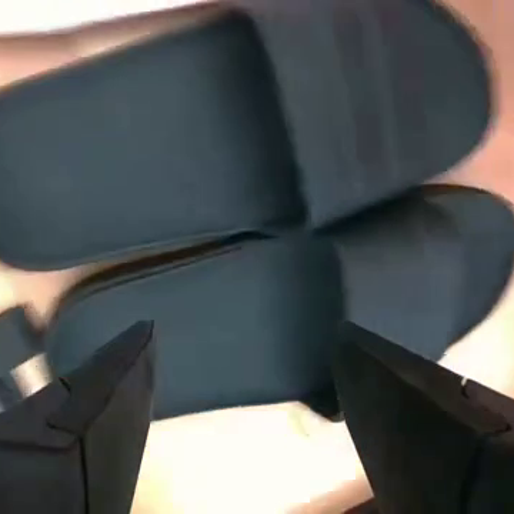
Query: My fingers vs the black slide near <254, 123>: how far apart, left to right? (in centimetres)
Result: 1.2 cm to the right
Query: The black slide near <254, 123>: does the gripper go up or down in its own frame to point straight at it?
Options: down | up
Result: up
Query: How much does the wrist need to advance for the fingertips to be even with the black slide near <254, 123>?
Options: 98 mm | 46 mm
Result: 98 mm
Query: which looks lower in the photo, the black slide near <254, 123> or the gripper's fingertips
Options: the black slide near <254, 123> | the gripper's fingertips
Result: the gripper's fingertips
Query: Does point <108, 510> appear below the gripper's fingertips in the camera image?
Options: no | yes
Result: yes
